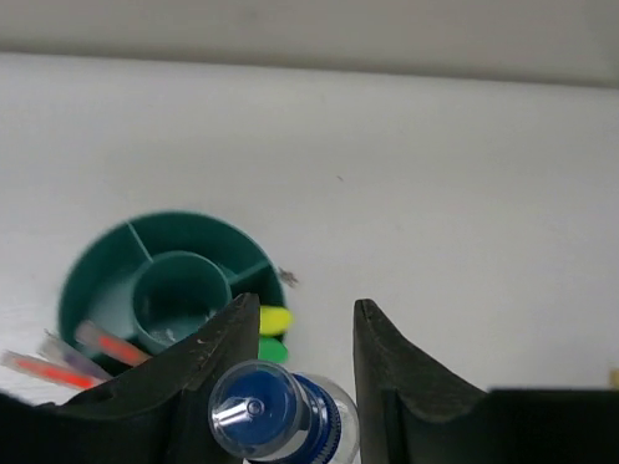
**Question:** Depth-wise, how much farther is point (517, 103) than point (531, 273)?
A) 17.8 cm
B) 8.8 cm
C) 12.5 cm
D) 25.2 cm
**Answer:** C

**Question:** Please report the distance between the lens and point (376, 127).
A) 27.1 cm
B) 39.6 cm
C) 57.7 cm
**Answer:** C

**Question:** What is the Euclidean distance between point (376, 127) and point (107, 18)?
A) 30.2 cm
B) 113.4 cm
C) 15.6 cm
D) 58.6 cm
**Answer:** A

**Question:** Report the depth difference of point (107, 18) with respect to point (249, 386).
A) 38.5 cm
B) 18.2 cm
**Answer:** A

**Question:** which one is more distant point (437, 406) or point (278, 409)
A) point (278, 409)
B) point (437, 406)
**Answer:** A

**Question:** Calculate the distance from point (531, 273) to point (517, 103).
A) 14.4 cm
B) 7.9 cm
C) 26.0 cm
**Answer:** C

